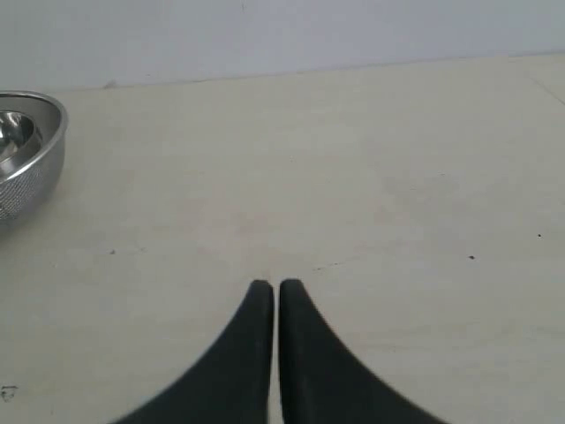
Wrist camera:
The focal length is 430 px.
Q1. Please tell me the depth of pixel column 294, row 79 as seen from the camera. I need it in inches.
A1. 25.6 in from the camera.

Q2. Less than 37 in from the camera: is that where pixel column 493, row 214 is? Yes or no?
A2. Yes

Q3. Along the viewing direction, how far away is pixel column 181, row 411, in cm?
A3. Somewhere near 6.3 cm.

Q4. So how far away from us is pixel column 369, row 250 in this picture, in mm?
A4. The depth is 363 mm.

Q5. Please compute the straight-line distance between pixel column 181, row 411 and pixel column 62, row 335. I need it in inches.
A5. Approximately 11.8 in.

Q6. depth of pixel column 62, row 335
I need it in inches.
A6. Looks like 12.4 in.

